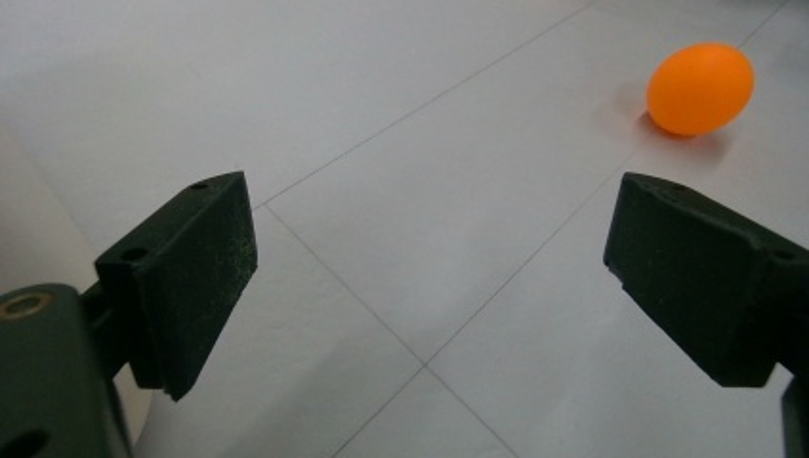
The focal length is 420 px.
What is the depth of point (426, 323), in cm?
13.9
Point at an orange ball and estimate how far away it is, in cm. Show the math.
Pixel: (701, 83)
Opposite edges: (700, 44), (700, 134)
Span in the image = 134 − 44 = 90 px
Physical span ≈ 3.9 cm
Depth = focal length × physical span / span in the image = 420 × 3.9 / 90 = 18.2 cm
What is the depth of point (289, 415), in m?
0.12
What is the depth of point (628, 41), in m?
0.26
